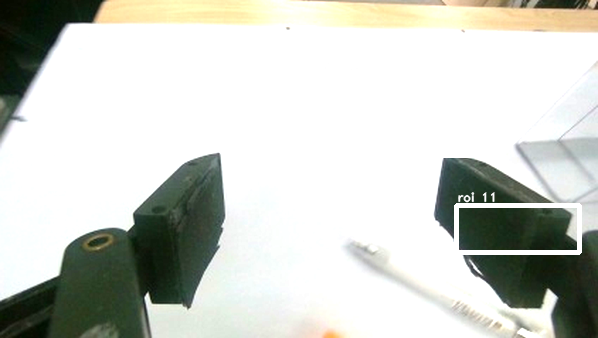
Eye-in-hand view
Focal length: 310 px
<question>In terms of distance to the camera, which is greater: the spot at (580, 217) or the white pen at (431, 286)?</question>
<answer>spot at (580, 217)</answer>
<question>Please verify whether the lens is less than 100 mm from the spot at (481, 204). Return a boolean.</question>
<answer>True</answer>
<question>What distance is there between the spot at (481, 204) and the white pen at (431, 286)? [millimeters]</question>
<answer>104</answer>
